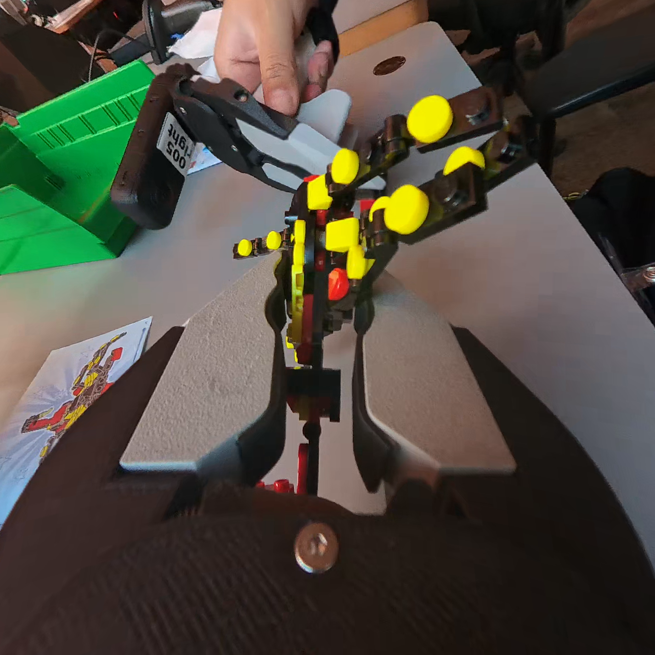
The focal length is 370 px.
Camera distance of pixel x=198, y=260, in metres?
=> Roughly 0.306 m.
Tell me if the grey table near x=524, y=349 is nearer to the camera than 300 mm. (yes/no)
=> Yes.
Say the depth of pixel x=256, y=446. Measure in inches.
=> Roughly 2.9 in.
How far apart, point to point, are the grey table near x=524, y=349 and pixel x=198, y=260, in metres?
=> Roughly 0.249 m.
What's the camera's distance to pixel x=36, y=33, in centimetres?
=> Roughly 72.8 cm.
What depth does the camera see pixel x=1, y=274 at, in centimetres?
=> Roughly 44.8 cm.
